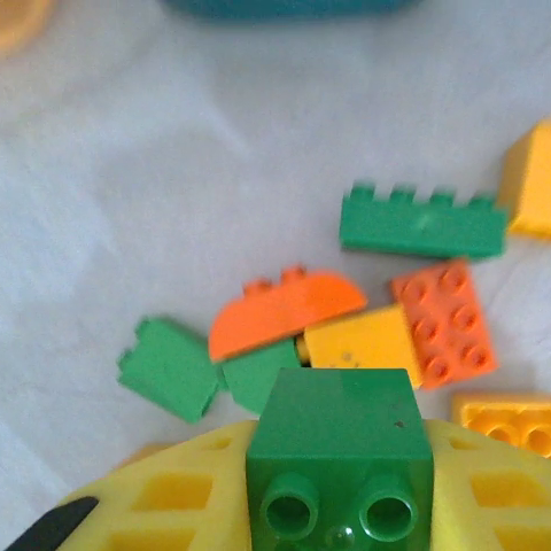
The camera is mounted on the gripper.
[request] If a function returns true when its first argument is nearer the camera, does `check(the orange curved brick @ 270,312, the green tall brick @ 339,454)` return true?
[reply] no
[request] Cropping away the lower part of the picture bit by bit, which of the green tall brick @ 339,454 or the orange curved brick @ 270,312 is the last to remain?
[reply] the orange curved brick
